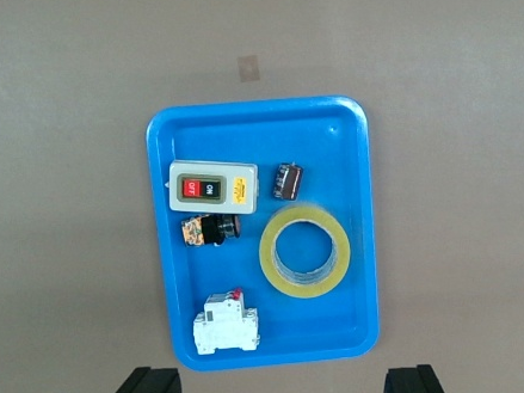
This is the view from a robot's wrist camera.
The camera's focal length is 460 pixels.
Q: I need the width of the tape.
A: 10.9 centimeters
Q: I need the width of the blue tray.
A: 26.1 centimeters
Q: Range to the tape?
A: 56.6 centimeters
